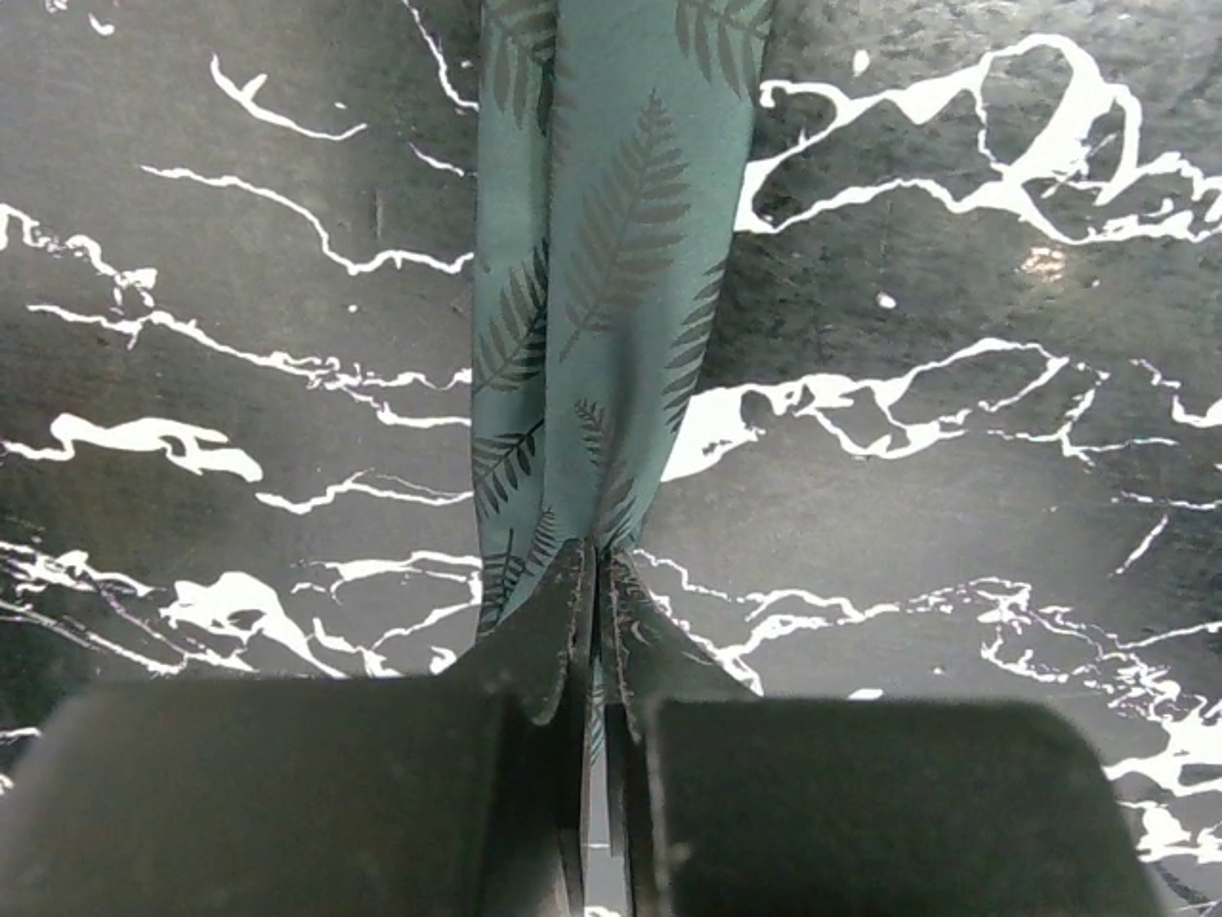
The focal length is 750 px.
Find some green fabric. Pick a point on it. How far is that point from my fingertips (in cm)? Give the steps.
Where the fingertips would meet: pixel (604, 562), depth: about 14.9 cm
Green fabric: pixel (617, 104), depth: about 11.6 cm
Ahead = object depth - fingertip depth = 11.6 - 14.9 = -3.3 cm
Right of the fingertips: about 0.3 cm
Down from the fingertips: about -7.6 cm
Distance = sqrt(ahead^2 + right^2 + down^2) = sqrt((-3.3)^2 + 0.3^2 + (-7.6)^2) = 8.3 cm
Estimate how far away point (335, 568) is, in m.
0.190
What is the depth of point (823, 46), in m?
0.113
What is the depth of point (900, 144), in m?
0.118
